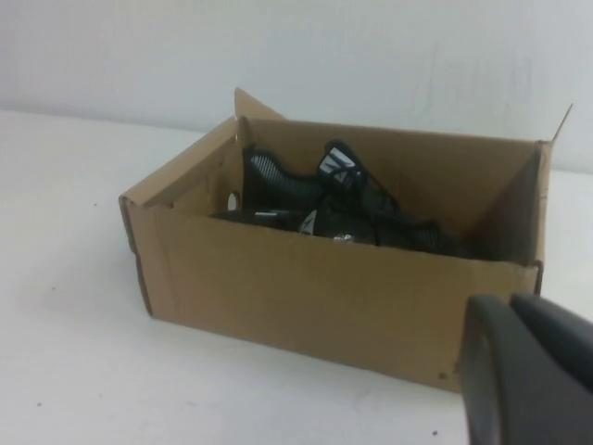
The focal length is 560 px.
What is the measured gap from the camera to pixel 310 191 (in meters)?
0.56

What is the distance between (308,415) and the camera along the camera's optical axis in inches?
16.27

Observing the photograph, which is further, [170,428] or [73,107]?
[73,107]

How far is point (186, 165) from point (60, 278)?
0.19 meters

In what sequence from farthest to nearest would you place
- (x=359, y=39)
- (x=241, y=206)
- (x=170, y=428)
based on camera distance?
1. (x=359, y=39)
2. (x=241, y=206)
3. (x=170, y=428)

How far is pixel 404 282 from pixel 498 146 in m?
0.22

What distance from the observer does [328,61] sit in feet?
2.65

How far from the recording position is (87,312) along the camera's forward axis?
53.8 centimetres

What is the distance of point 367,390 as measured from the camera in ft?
1.41

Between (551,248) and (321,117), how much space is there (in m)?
0.40

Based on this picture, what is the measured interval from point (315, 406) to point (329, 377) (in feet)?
0.10

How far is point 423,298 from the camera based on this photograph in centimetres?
38.2

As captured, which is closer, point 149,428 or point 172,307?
point 149,428

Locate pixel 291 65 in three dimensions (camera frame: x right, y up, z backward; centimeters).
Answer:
(0.4, 24.3, -83.1)

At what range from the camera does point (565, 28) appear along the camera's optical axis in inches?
26.40

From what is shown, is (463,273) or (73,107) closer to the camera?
(463,273)

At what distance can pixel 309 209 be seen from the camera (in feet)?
1.81

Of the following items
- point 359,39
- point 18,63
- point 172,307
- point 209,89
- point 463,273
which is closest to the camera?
point 463,273

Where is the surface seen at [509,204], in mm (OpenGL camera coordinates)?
(212, 23, -540)

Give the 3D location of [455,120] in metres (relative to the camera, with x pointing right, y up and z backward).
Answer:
(0.233, 0.152, -0.782)

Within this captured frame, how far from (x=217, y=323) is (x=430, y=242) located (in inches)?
7.77

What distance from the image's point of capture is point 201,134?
949 millimetres

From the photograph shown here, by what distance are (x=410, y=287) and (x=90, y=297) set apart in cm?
33.4
